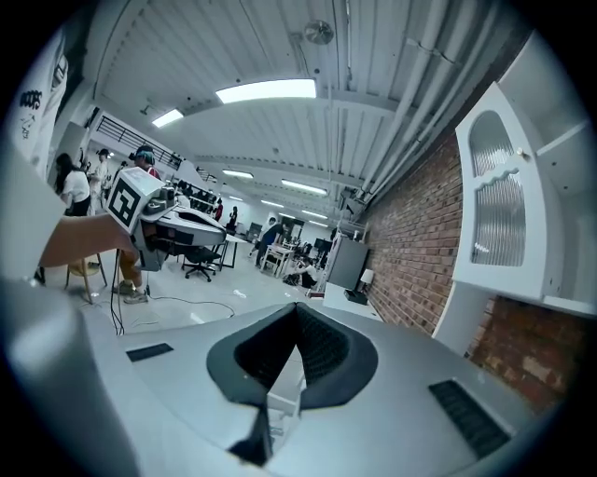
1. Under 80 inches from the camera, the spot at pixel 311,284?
no
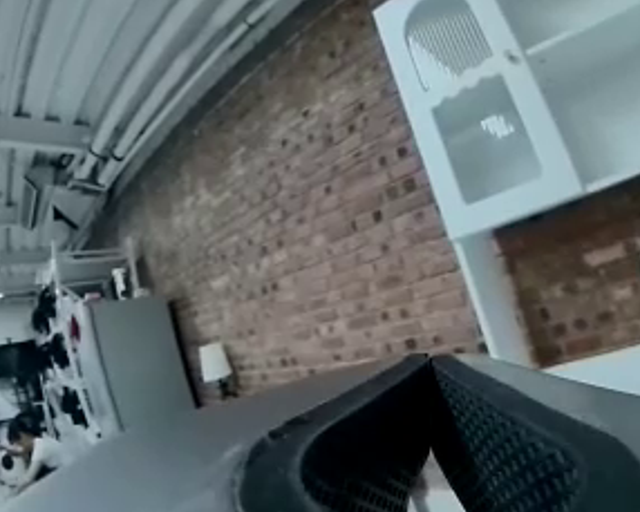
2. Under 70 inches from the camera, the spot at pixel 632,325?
yes
